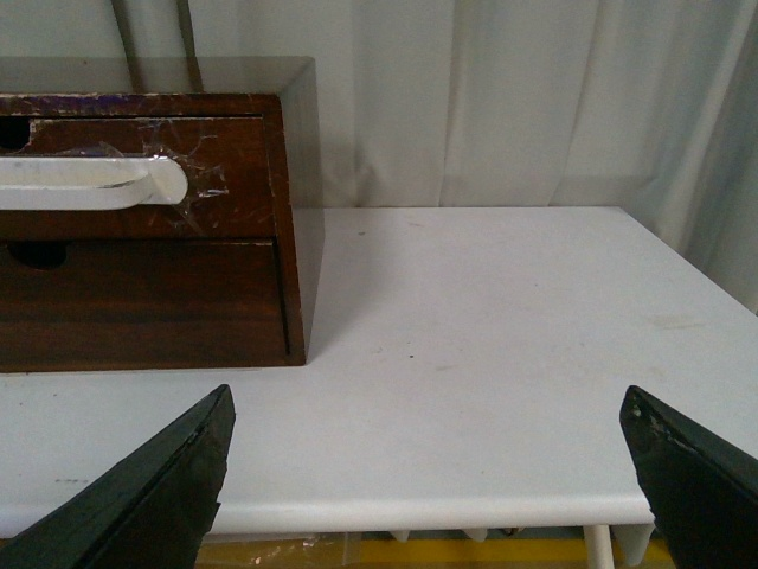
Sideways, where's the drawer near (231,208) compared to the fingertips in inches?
left by 4 inches

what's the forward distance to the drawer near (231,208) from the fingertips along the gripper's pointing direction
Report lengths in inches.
~9 inches

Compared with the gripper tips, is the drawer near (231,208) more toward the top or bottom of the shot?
top

